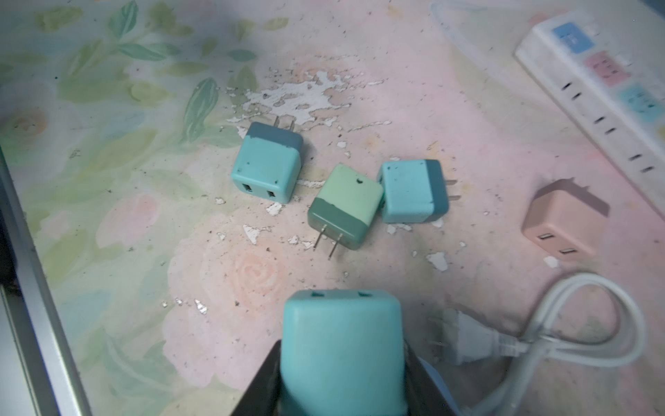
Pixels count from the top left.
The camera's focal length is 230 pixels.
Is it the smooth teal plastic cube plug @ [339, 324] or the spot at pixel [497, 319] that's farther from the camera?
the spot at pixel [497, 319]
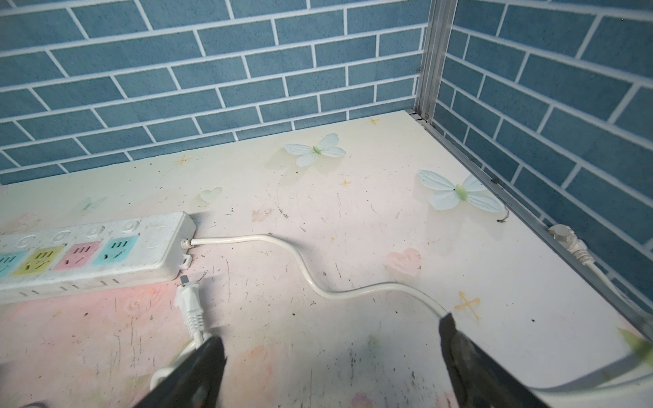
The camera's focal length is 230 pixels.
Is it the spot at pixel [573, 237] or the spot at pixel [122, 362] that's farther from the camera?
the spot at pixel [573, 237]
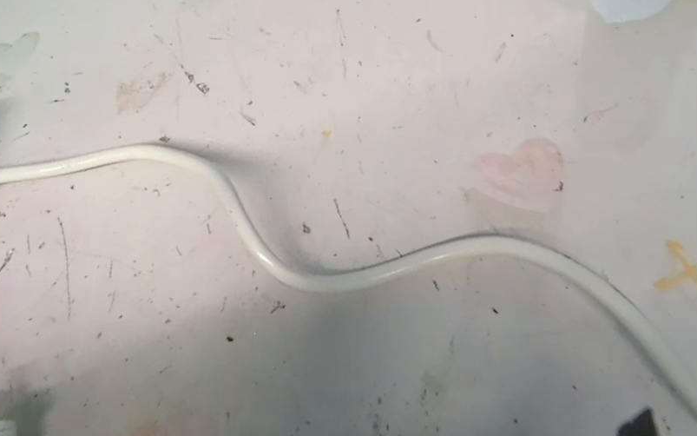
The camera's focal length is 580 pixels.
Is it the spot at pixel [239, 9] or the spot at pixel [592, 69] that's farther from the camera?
the spot at pixel [239, 9]
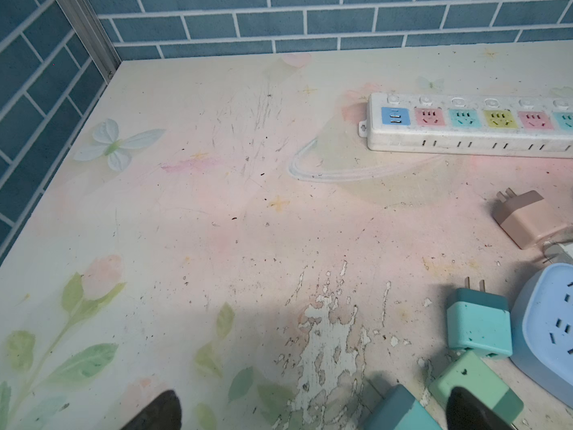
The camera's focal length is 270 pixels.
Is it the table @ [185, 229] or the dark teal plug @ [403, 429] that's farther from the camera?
the table
